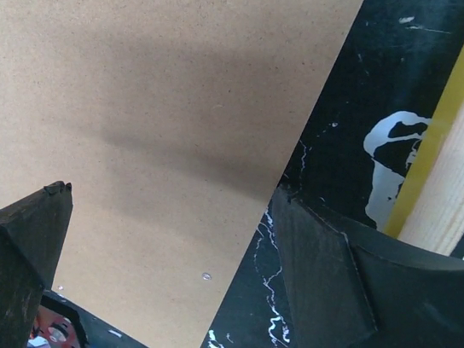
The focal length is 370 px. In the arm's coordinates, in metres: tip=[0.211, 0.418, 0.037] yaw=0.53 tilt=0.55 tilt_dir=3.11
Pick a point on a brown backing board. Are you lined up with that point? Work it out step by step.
Brown backing board: at (103, 64)
Where the gripper would land: (187, 168)
Offset right in the image ~ -0.037 m
Offset up in the image ~ 0.042 m
Image right, in the arm's axes = (cos(yaw), sin(yaw)) = (cos(0.53), sin(0.53)) = (0.863, 0.506)
Image up, in the arm's axes = (-sin(yaw), cos(yaw)) = (-0.506, 0.863)
Move = offset right * image right + offset up * image up = -0.037 * (0.863, 0.506) + 0.042 * (-0.506, 0.863) = (-0.053, 0.018) m
Target = tip + move = (0.211, 0.418) + (-0.053, 0.018) = (0.158, 0.436) m
Distance to move = sqrt((-0.053)**2 + 0.018**2) = 0.056 m
Lined up (within 0.02 m)? 0.056 >= 0.02, so no
